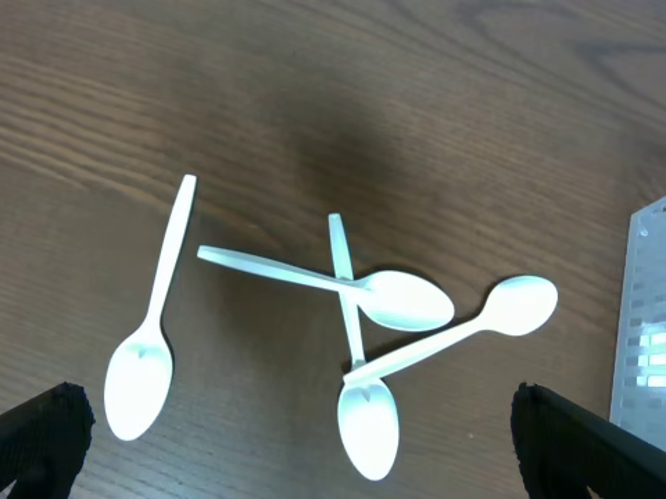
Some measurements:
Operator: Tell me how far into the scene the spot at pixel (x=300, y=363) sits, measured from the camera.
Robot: Roughly 283 mm.
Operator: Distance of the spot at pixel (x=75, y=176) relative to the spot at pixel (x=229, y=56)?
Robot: Roughly 145 mm.
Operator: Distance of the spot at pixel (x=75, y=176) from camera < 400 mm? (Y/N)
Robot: Y.
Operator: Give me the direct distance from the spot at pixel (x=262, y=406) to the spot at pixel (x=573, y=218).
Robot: Roughly 266 mm.
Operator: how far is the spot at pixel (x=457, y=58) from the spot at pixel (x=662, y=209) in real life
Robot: Roughly 188 mm.
